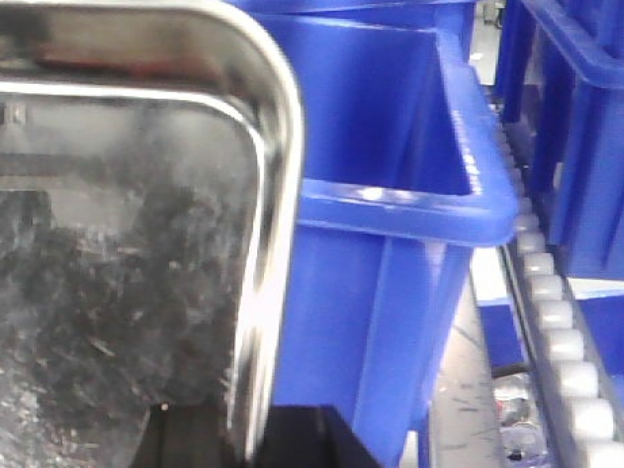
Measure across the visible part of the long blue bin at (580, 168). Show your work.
Actual size ≈ 19.1 cm
Edges: (580, 22), (580, 275)
Size in the image = 275 - 22 = 253 px
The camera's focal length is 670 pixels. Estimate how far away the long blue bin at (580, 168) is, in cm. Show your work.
Distance = focal length * actual size / size in the image = 670 * 19.1 / 253 = 50.6 cm
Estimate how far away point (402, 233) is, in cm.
26.2
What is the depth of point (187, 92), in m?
0.15
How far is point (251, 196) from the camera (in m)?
0.15
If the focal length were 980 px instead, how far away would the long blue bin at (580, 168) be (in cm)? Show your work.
Distance = focal length * actual size / size in the image = 980 * 19.1 / 253 = 74.0 cm
